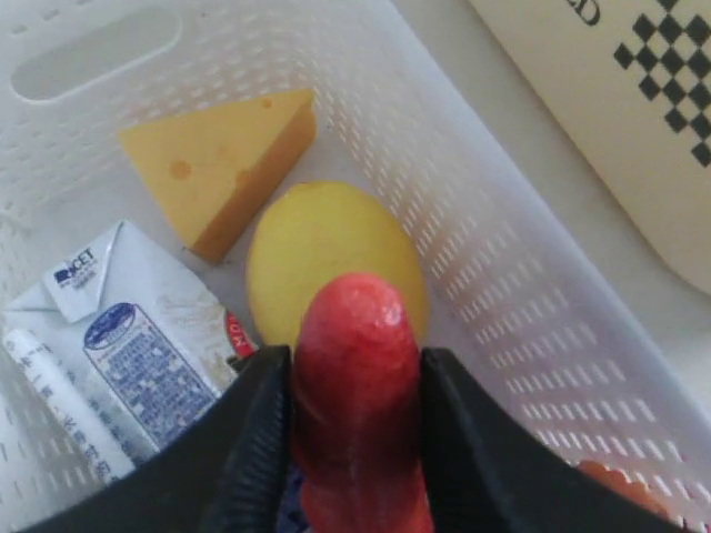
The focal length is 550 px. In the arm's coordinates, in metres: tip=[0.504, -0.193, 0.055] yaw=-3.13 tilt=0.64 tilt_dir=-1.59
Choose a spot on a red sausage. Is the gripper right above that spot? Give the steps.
Red sausage: at (358, 388)
Spot straight below the gripper: (361, 387)
Offset right in the image ~ -0.001 m
Offset up in the image ~ -0.001 m
Image right, in the arm's axes = (cos(yaw), sin(yaw)) = (cos(-3.13), sin(-3.13)) = (-1.000, -0.012)
Image up, in the arm's axes = (-sin(yaw), cos(yaw)) = (0.012, -1.000)
Move = offset right * image right + offset up * image up = -0.001 * (-1.000, -0.012) + (-0.001) * (0.012, -1.000) = (0.001, 0.001) m
Goal = tip + move = (0.504, -0.193) + (0.001, 0.001) = (0.505, -0.192) m
Length of the move = sqrt(0.001**2 + 0.001**2) = 0.001 m
Lined up (within 0.02 m)? 0.001 < 0.02, so yes
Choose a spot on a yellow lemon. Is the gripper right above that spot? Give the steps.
Yellow lemon: at (333, 261)
Spot straight below the gripper: (361, 387)
Offset right in the image ~ -0.007 m
Offset up in the image ~ 0.035 m
Image right, in the arm's axes = (cos(yaw), sin(yaw)) = (cos(-3.13), sin(-3.13)) = (-1.000, -0.012)
Image up, in the arm's axes = (-sin(yaw), cos(yaw)) = (0.012, -1.000)
Move = offset right * image right + offset up * image up = -0.007 * (-1.000, -0.012) + 0.035 * (0.012, -1.000) = (0.007, -0.035) m
Goal = tip + move = (0.504, -0.193) + (0.007, -0.035) = (0.511, -0.228) m
Length of the move = sqrt(0.007**2 + (-0.035)**2) = 0.036 m
Lined up (within 0.02 m)? 0.036 >= 0.02, so no
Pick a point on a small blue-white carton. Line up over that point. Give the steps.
Small blue-white carton: at (122, 343)
Spot straight below the gripper: (361, 387)
Offset right in the image ~ -0.063 m
Offset up in the image ~ 0.012 m
Image right, in the arm's axes = (cos(yaw), sin(yaw)) = (cos(-3.13), sin(-3.13)) = (-1.000, -0.012)
Image up, in the arm's axes = (-sin(yaw), cos(yaw)) = (0.012, -1.000)
Move = offset right * image right + offset up * image up = -0.063 * (-1.000, -0.012) + 0.012 * (0.012, -1.000) = (0.063, -0.011) m
Goal = tip + move = (0.504, -0.193) + (0.063, -0.011) = (0.567, -0.204) m
Length of the move = sqrt(0.063**2 + (-0.011)**2) = 0.064 m
Lined up before moving (within 0.02 m)? 0.064 >= 0.02, so no
